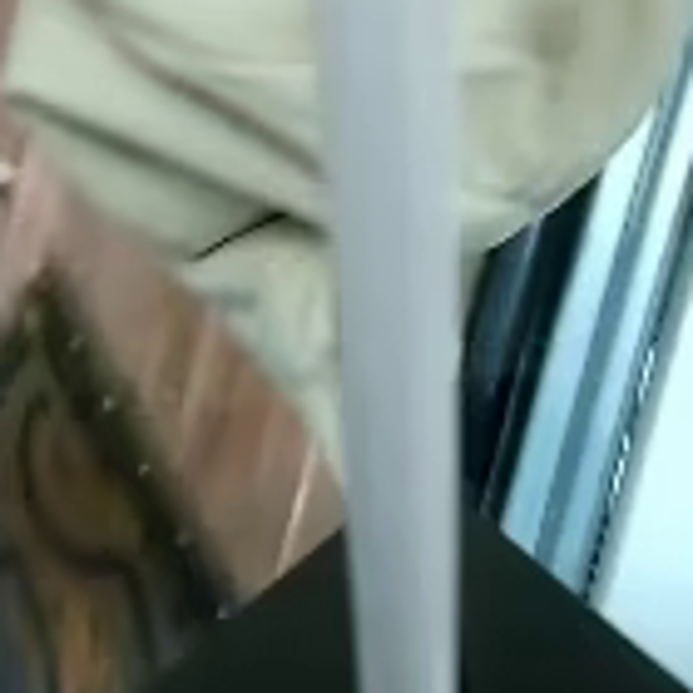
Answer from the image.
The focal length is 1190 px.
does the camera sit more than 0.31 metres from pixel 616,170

yes

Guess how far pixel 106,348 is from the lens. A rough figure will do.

0.38 metres

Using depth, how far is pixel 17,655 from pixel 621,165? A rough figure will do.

0.26 metres

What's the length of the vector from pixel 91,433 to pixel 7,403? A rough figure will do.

0.03 metres

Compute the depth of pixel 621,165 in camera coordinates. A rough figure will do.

0.40 metres

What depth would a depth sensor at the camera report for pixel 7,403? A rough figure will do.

0.38 metres

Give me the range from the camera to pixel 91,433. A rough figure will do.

0.39 metres

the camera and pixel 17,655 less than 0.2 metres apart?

no

